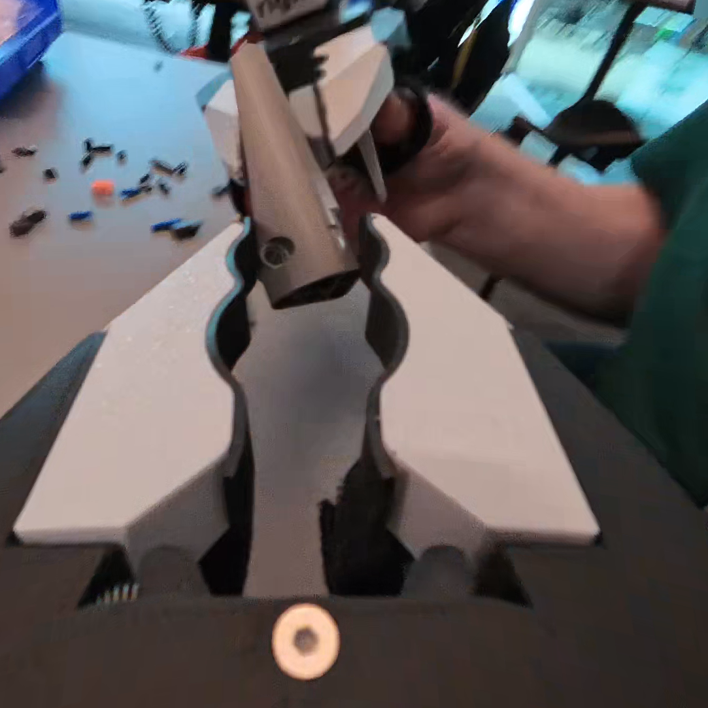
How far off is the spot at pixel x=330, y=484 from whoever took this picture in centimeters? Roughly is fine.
26 cm
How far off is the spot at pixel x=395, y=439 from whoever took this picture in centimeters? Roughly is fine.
8 cm
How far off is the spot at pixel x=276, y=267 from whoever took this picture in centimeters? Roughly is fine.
13 cm
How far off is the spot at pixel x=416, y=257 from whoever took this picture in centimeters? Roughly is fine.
11 cm
